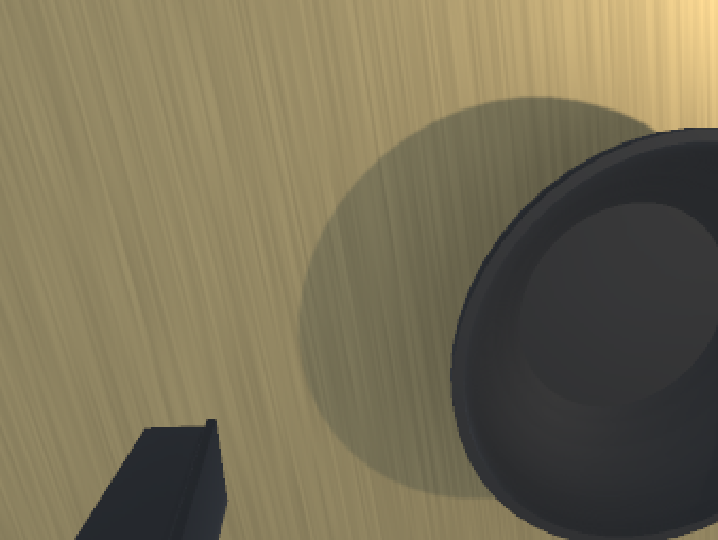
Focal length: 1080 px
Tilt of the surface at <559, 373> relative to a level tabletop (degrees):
0
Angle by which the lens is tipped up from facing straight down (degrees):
25
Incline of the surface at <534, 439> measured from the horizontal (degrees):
43
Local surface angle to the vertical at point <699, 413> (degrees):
50
